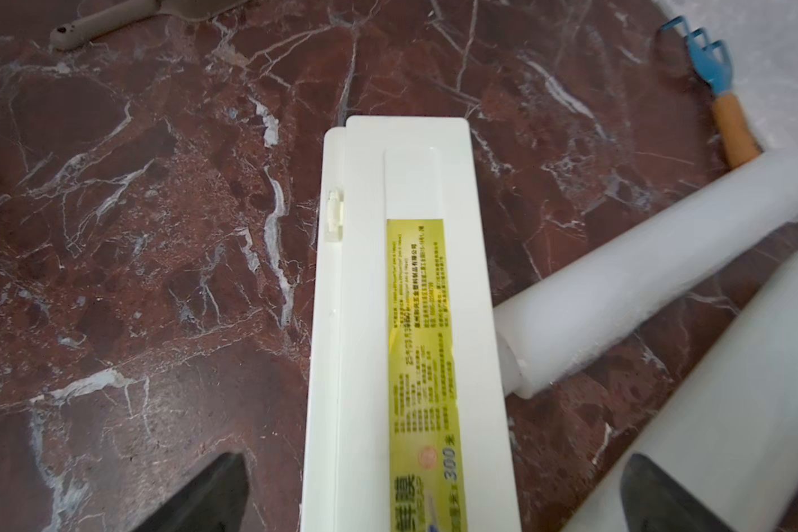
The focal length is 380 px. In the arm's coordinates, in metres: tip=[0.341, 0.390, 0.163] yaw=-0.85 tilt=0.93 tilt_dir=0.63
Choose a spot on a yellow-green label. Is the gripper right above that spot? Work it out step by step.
Yellow-green label: pixel (428, 528)
Going straight down, the gripper lands at: (411, 464)
Offset right in the picture ≈ 0.007 m
Offset up in the picture ≈ -0.021 m
Picture right, in the arm's axes = (cos(yaw), sin(yaw)) = (cos(-0.85), sin(-0.85)) = (0.660, -0.751)
Picture up, in the arm's axes = (-sin(yaw), cos(yaw)) = (0.751, 0.660)
Move = offset right × picture right + offset up × picture up = 0.007 × (0.660, -0.751) + (-0.021) × (0.751, 0.660) = (-0.011, -0.019) m
Target = tip + move = (0.341, 0.390) + (-0.011, -0.019) = (0.330, 0.371) m
Distance to move = √((-0.011)² + (-0.019)²) = 0.022 m
Lined up (within 0.02 m)? 0.022 ≥ 0.02, so no
